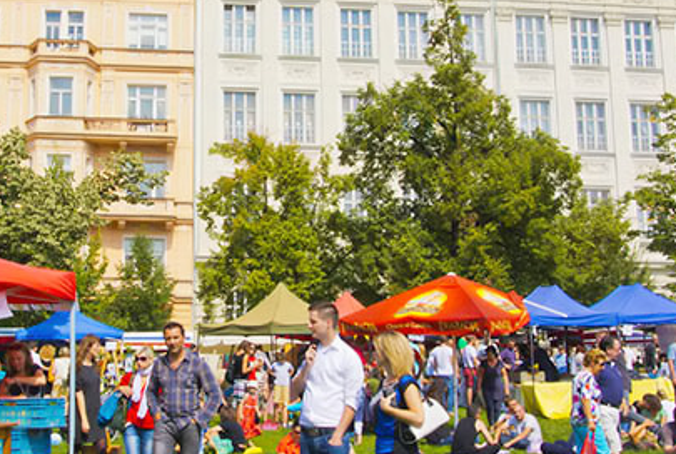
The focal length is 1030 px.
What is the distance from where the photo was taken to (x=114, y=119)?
39.4 meters

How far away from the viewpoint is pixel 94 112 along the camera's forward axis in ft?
131

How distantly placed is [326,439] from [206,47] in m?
34.9

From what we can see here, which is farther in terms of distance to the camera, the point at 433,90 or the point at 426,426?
the point at 433,90

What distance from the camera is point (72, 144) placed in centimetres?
3873

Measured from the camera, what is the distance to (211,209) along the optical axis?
3494cm

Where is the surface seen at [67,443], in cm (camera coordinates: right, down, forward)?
(-298, 239, 1127)

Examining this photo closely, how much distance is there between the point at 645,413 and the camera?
18101 millimetres

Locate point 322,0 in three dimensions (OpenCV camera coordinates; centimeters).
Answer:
(-62, -947, 4305)

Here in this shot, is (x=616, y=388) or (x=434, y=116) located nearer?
(x=616, y=388)

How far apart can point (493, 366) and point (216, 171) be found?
73.3 ft

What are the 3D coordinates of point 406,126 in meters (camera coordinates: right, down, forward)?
(2.16, -3.23, 33.27)

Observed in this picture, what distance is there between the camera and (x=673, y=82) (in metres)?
45.8

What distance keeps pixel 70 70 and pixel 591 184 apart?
21782mm

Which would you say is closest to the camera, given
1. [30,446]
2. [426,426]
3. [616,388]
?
[426,426]

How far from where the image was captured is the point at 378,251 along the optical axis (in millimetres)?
33225

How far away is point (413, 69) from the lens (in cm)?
4331

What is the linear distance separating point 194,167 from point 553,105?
50.8ft

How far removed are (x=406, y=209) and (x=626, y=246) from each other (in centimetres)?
969

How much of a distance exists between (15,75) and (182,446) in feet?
109

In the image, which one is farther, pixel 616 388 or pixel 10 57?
pixel 10 57

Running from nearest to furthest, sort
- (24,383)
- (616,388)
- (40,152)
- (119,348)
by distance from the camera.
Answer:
(24,383), (616,388), (119,348), (40,152)

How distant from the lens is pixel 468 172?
31872 millimetres
